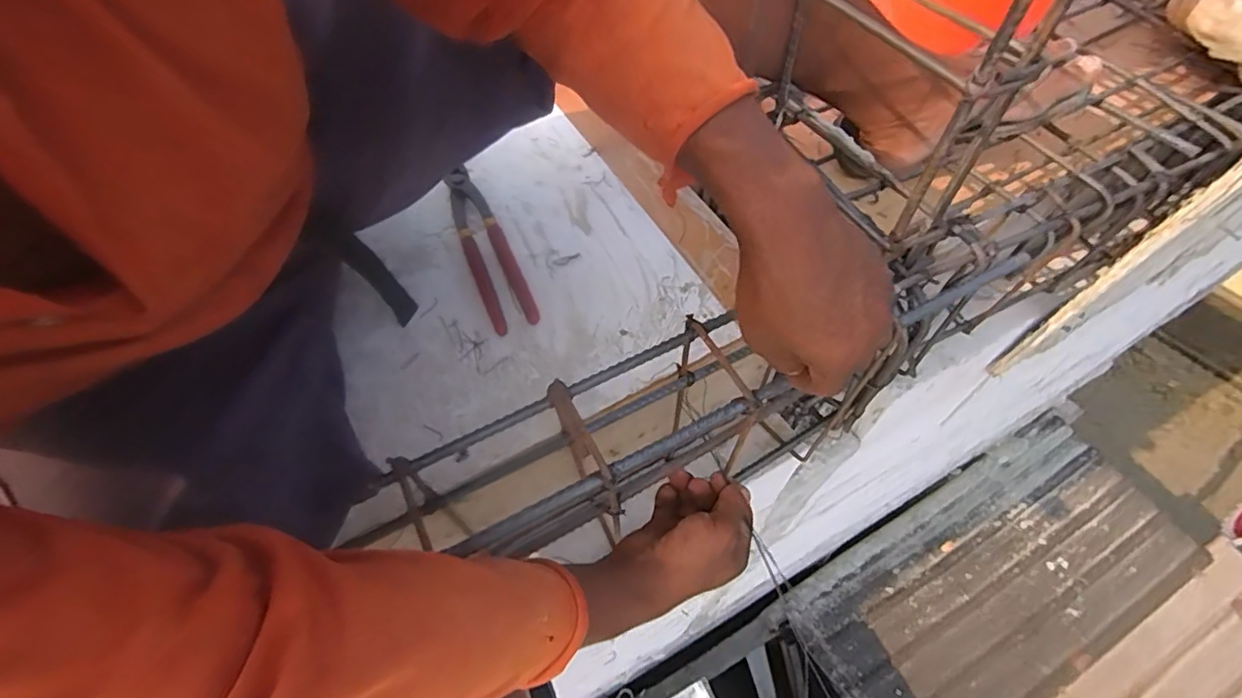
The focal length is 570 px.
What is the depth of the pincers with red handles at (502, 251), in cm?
55.7
